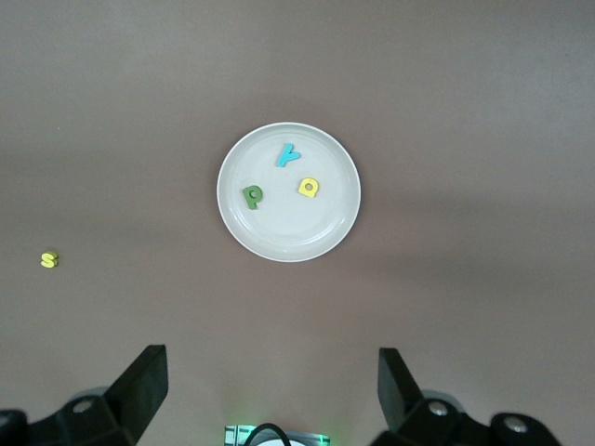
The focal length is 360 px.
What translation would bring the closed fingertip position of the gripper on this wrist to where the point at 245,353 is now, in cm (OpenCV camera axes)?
(-8.1, 16.1, 44.9)

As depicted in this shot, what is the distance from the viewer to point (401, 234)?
537 millimetres

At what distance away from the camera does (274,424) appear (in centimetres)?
65.8

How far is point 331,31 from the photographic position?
1.494 feet

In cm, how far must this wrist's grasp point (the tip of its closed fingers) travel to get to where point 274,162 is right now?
37.1

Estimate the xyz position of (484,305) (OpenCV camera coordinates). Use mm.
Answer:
(294, 128, 568)

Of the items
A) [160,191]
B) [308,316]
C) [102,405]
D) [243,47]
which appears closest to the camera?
[102,405]

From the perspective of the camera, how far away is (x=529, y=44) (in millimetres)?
453

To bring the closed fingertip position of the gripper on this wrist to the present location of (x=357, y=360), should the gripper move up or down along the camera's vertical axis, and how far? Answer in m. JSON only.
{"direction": "down", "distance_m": 0.172}

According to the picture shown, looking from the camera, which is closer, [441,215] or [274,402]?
[441,215]

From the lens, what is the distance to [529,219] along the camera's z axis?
523 millimetres

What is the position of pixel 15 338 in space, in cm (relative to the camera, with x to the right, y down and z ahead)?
(-49.4, 19.9, 61.9)

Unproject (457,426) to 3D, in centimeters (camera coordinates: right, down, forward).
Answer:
(4.4, 5.6, 9.8)

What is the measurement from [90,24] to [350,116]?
0.36 meters

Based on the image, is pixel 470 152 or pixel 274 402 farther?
pixel 274 402

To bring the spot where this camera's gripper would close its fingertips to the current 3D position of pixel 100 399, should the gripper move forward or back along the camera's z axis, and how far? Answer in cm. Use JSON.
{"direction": "back", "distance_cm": 5.5}

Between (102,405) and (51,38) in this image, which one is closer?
(102,405)

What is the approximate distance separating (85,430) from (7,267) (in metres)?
0.64

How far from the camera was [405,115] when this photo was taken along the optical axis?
0.48 m

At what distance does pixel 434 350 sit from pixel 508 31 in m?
0.48

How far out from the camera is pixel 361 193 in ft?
1.71

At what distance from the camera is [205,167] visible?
51.6 centimetres

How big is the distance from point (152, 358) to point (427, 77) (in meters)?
0.47

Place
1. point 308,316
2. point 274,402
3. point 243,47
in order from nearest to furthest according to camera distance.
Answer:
point 243,47 → point 308,316 → point 274,402

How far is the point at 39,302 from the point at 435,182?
66.2 cm

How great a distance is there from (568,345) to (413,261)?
1.001 ft

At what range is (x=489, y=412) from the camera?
0.63m
